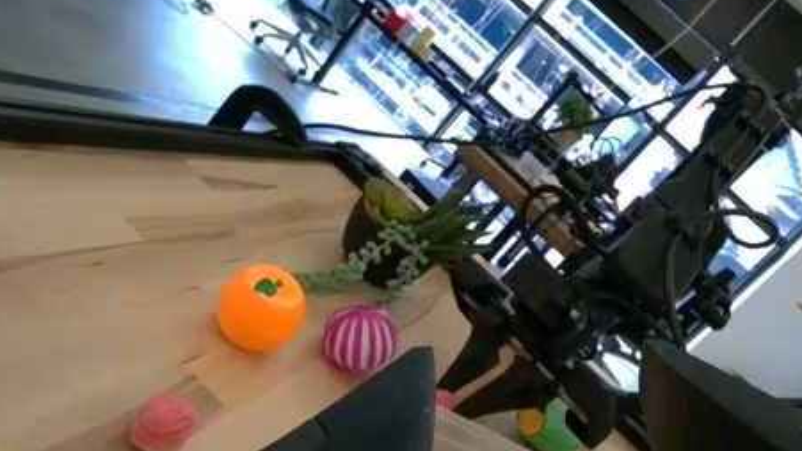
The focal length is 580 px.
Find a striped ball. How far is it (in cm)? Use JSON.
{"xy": [360, 340], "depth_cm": 40.9}
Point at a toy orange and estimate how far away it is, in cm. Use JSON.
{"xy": [260, 313], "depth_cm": 34.8}
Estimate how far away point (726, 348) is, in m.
4.506
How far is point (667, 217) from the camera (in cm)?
43.6
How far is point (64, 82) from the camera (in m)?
2.328
